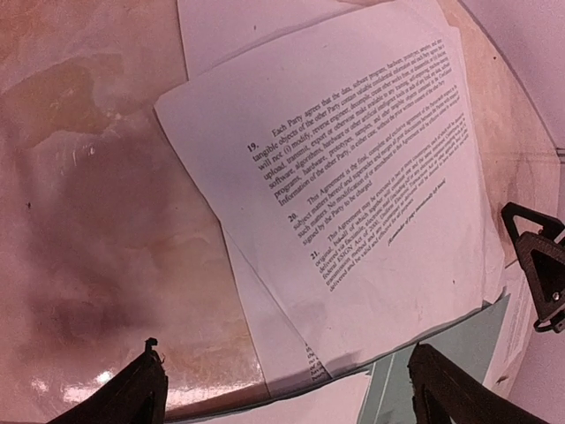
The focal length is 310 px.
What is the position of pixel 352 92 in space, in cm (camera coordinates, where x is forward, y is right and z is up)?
(14.8, 3.5, 6.1)

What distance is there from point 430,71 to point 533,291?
20.4cm

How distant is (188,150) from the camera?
0.362 feet

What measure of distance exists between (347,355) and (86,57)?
192 mm

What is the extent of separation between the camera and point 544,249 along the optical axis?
19.7 centimetres

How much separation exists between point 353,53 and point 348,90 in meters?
0.023

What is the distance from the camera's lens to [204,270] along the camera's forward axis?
0.118 meters

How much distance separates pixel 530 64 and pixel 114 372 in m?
0.499

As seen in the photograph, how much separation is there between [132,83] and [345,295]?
0.457ft

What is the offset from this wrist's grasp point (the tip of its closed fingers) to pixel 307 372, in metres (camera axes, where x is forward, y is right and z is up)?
(0.057, 0.012, -0.034)

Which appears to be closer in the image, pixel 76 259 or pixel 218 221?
pixel 76 259

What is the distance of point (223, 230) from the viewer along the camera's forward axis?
121 mm

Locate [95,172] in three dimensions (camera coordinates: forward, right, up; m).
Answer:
(0.094, -0.065, 0.014)

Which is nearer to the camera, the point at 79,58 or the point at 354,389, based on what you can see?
the point at 79,58

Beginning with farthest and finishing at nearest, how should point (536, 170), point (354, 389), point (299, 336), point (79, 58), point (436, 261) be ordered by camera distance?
1. point (536, 170)
2. point (436, 261)
3. point (354, 389)
4. point (299, 336)
5. point (79, 58)

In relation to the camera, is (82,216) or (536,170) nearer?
(82,216)

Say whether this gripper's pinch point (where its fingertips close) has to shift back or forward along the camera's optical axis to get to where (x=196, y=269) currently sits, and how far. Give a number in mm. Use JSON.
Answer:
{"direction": "forward", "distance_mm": 22}

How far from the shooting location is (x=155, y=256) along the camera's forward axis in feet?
0.354

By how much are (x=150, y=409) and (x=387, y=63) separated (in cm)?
19.8

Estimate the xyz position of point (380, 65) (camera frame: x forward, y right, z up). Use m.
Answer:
(0.157, 0.055, 0.083)

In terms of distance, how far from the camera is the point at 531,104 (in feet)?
1.083

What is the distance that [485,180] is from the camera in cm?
24.1

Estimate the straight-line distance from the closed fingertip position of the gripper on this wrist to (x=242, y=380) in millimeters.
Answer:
51

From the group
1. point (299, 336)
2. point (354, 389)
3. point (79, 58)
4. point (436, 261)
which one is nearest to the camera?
point (79, 58)

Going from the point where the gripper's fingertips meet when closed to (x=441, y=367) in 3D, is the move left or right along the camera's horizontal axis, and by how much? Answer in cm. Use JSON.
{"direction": "right", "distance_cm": 4.4}

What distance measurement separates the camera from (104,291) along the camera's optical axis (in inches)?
3.87

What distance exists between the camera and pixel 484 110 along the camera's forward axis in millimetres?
233
